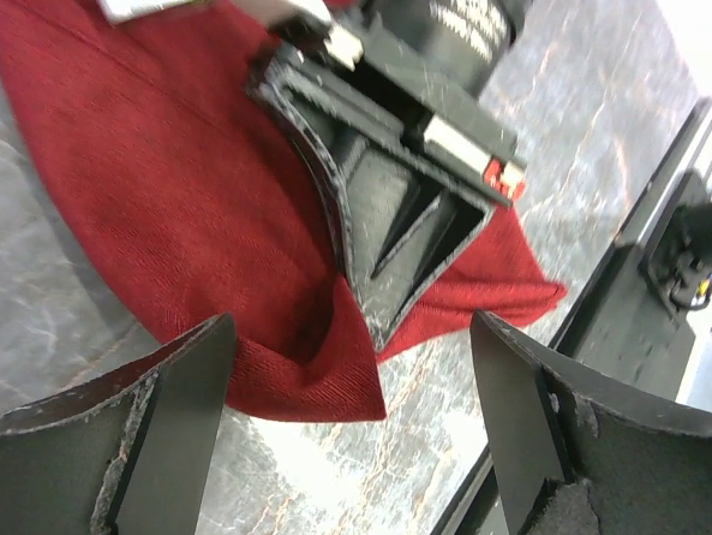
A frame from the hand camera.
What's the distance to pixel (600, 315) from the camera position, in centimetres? 35.0 cm
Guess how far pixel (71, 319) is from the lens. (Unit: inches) 6.3 in
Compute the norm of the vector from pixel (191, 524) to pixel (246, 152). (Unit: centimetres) 14.7 cm
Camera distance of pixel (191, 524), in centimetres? 11.1 cm
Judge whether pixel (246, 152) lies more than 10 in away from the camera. no
